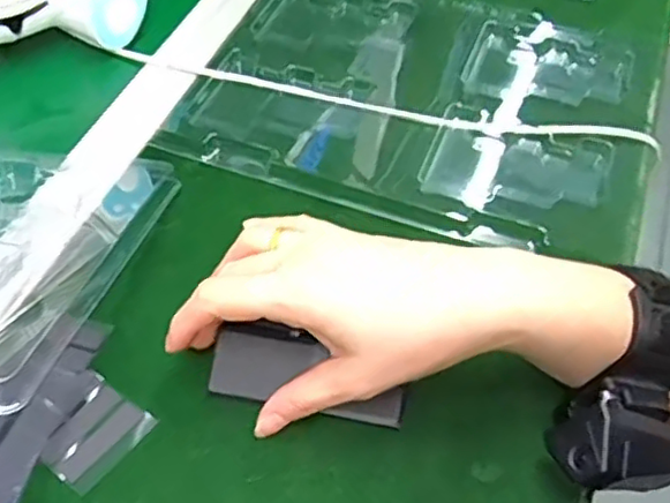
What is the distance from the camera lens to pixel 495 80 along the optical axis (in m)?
0.536

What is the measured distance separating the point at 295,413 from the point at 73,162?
262 millimetres

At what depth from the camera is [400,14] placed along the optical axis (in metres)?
0.605

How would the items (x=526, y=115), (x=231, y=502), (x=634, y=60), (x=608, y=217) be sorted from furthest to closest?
1. (x=634, y=60)
2. (x=526, y=115)
3. (x=608, y=217)
4. (x=231, y=502)

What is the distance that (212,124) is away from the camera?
48.0 cm

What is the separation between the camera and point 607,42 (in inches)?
23.63

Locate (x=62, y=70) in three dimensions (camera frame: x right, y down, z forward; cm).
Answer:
(-21.6, -14.2, 57.6)

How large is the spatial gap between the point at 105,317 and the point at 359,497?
16.9cm

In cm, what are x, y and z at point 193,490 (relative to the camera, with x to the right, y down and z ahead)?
(-6.4, 10.8, 31.6)

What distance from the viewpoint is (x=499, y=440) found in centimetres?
35.0

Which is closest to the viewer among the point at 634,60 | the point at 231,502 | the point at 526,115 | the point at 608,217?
the point at 231,502

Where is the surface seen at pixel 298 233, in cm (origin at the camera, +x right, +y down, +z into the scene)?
(-1.8, -0.8, 35.3)

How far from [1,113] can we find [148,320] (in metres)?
0.257

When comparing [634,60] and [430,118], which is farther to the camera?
[634,60]

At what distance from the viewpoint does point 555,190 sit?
47.5cm

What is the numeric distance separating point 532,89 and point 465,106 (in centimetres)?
5.8

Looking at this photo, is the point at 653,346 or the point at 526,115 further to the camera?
the point at 526,115

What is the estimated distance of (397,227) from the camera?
44.4cm

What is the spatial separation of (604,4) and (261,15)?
291 mm

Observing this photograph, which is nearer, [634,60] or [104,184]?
[104,184]

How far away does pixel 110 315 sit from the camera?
1.270ft

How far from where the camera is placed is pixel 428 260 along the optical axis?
1.087 ft

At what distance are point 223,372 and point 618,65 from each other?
396 mm
